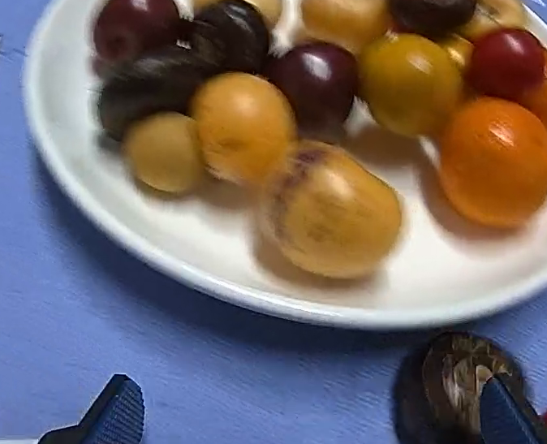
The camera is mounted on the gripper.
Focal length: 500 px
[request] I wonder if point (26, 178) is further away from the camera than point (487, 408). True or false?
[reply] true
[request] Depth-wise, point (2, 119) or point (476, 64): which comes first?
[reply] point (476, 64)
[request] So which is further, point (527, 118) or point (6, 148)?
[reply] point (6, 148)
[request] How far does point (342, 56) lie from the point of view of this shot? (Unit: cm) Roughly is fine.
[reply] approx. 18 cm
